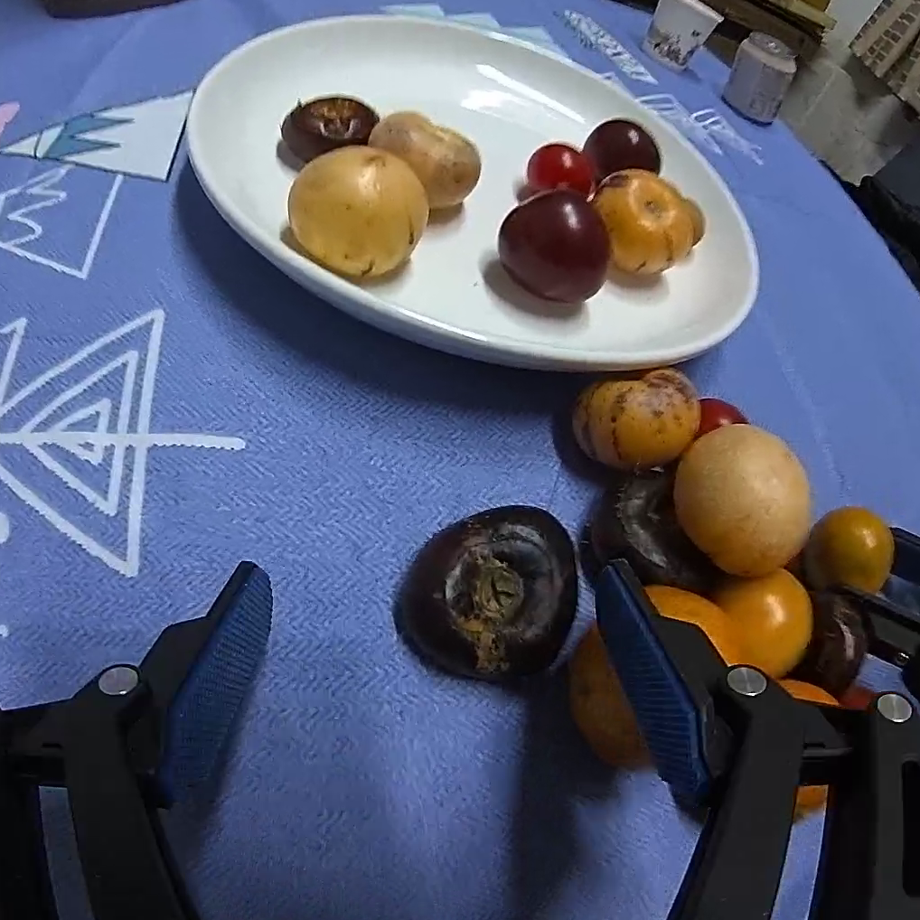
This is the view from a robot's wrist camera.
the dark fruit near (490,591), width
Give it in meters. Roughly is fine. 0.04 m
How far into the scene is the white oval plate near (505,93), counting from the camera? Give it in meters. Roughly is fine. 0.28 m
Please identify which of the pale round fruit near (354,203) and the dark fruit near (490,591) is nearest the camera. The dark fruit
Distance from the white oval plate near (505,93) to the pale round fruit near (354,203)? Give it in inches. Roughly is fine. 8 in
